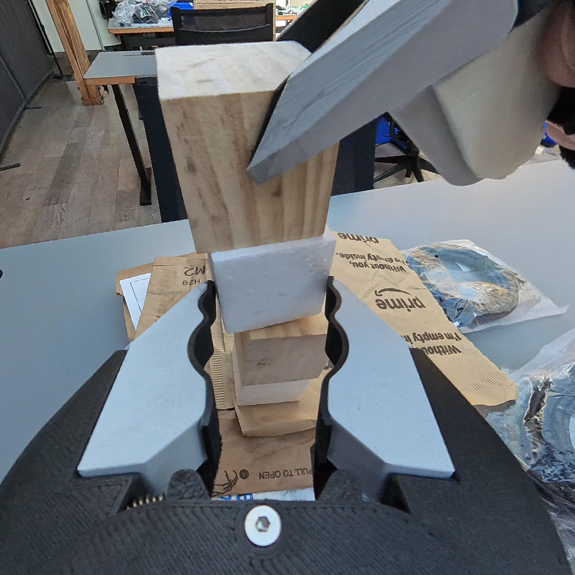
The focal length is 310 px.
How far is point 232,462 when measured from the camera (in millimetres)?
196

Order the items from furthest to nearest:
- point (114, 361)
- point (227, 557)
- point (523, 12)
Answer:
point (114, 361), point (523, 12), point (227, 557)

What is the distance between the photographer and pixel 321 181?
10.8 centimetres

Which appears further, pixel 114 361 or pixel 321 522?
pixel 114 361

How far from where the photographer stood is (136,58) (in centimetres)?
198.3

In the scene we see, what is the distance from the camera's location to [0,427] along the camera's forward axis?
249 millimetres

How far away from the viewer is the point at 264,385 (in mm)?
179

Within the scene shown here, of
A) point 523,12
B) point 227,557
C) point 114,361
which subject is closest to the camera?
point 227,557

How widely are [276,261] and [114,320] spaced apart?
0.296m

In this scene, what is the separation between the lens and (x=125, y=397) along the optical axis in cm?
7.3

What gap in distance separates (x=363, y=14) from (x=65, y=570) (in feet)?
0.380

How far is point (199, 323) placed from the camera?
10.1cm

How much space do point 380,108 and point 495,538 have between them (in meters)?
0.089

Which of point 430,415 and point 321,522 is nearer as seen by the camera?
point 321,522

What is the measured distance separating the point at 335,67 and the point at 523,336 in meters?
0.384

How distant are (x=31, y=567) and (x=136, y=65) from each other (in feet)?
7.805

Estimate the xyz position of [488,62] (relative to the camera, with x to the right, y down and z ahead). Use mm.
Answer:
(45, -50, 77)

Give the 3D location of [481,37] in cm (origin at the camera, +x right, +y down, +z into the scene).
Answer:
(3.7, -4.8, 6.7)

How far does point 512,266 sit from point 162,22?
3.989 meters

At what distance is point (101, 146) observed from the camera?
2958mm

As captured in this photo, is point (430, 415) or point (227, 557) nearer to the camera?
point (227, 557)

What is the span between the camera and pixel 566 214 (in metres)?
0.546

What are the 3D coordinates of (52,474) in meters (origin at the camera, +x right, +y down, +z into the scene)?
(-0.047, 0.037, 0.056)
